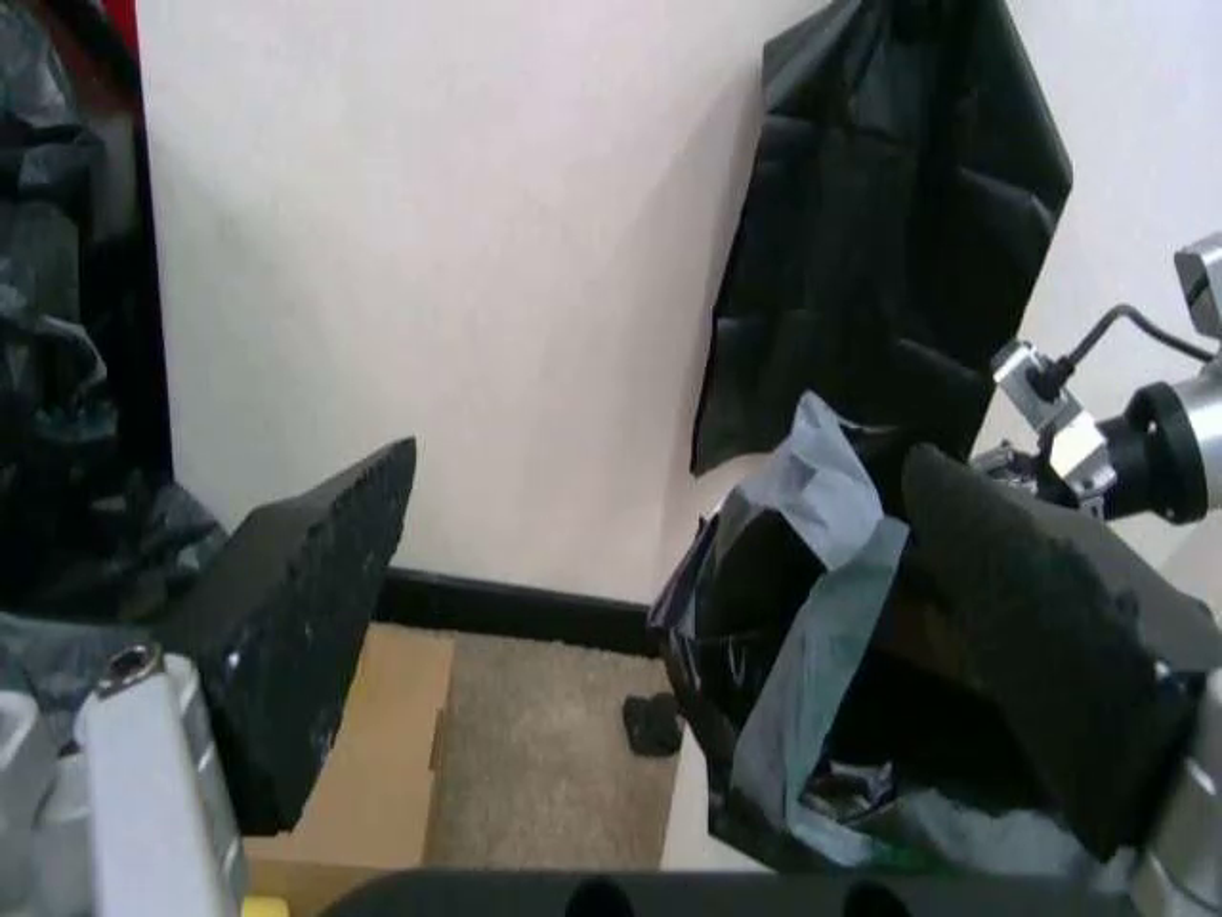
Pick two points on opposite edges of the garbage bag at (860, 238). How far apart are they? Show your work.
True size: about 25.0 cm
Edges: (741, 215), (1038, 273)
Apparent size = sqrt((1038 - 741)^2 + (273 - 215)^2) = 303 px
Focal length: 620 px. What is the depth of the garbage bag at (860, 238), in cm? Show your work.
Depth = focal length * true size / apparent size = 620 * 25.0 / 303 = 51.2 cm
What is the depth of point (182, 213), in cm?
49.8
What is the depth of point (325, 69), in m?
0.474
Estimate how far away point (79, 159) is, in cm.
41.6
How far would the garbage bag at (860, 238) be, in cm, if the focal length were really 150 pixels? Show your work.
Depth = focal length * true size / apparent size = 150 * 25.0 / 303 = 12.4 cm
